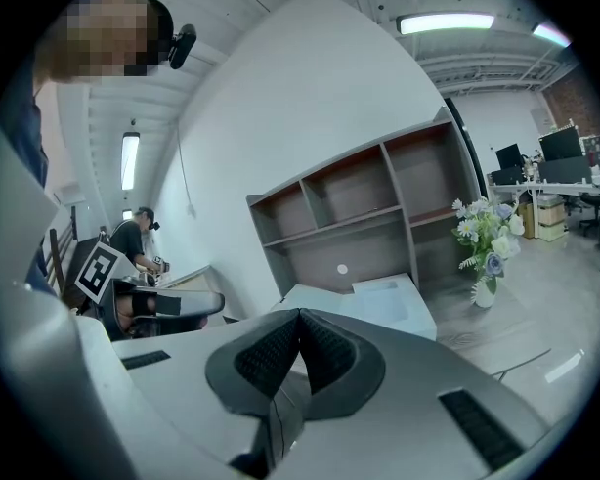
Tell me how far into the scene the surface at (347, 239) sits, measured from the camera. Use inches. 25.3
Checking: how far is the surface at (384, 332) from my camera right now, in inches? 2.7
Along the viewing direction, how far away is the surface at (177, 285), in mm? 800
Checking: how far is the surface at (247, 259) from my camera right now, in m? 1.034
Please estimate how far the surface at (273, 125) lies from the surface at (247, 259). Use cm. 87.5
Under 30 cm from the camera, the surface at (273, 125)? no
